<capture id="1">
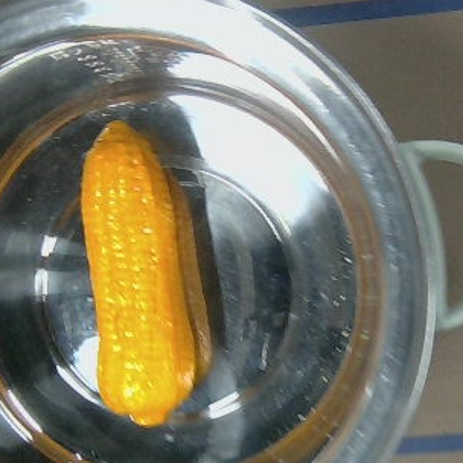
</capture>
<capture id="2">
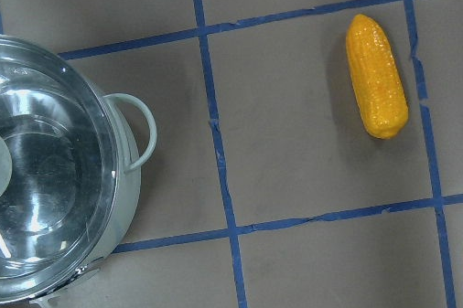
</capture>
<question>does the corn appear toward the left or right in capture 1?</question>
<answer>left</answer>
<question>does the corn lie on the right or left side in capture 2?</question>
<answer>right</answer>
